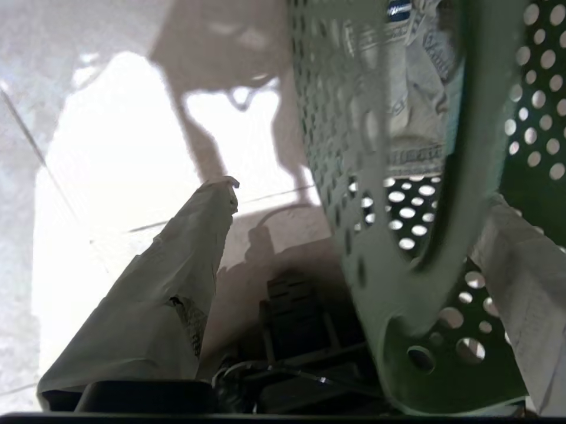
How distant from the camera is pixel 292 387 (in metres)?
0.350

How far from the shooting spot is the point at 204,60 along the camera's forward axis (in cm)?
42.6

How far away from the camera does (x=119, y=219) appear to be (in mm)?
484

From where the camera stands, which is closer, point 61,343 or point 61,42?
point 61,42

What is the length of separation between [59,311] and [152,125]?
10.96 inches

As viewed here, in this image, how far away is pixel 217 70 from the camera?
431 mm

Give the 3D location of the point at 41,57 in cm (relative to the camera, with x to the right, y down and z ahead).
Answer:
(-23.7, -15.3, 39.8)

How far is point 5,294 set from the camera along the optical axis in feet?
1.616

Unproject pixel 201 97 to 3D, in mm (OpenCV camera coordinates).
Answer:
(-91, -130, 441)

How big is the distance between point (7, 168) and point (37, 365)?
0.942ft

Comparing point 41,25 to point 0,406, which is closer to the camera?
point 41,25

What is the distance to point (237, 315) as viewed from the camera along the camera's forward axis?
1.819 feet

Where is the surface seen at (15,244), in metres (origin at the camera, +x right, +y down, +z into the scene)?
(-0.310, 0.038, 0.470)

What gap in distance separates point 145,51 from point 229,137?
0.405 ft

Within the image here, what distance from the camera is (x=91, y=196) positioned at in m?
0.466

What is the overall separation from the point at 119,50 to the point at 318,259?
1.128 ft

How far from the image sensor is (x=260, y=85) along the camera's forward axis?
439 millimetres

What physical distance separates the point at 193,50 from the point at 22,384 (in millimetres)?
511

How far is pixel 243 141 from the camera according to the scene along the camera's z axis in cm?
46.8

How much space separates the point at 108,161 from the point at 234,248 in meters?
0.188
